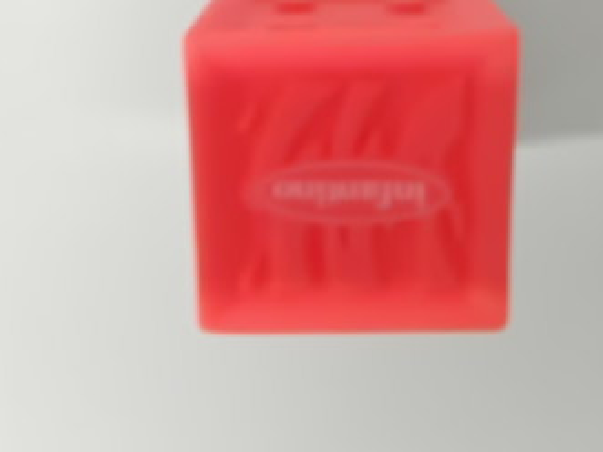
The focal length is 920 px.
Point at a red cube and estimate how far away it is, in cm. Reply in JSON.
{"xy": [352, 84], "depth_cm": 15.2}
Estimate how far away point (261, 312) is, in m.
0.162
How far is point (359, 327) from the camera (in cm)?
16.3
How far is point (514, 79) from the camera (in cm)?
15.2
